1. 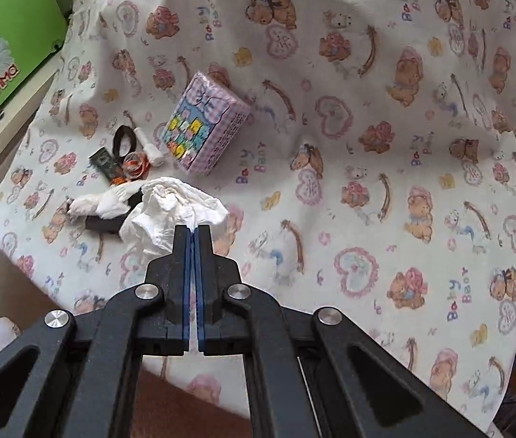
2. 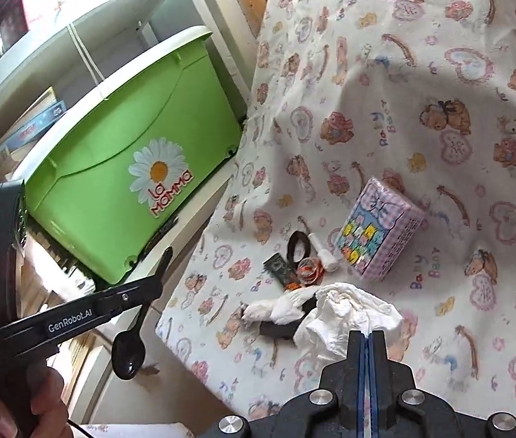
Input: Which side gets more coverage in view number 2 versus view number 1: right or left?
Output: left
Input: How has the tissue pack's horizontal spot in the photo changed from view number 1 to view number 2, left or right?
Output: right
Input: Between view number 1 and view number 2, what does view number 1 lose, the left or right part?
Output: left
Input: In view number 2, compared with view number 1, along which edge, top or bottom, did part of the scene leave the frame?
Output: bottom
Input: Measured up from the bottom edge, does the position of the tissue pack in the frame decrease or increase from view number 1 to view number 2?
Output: decrease
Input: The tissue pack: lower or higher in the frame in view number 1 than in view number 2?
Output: higher
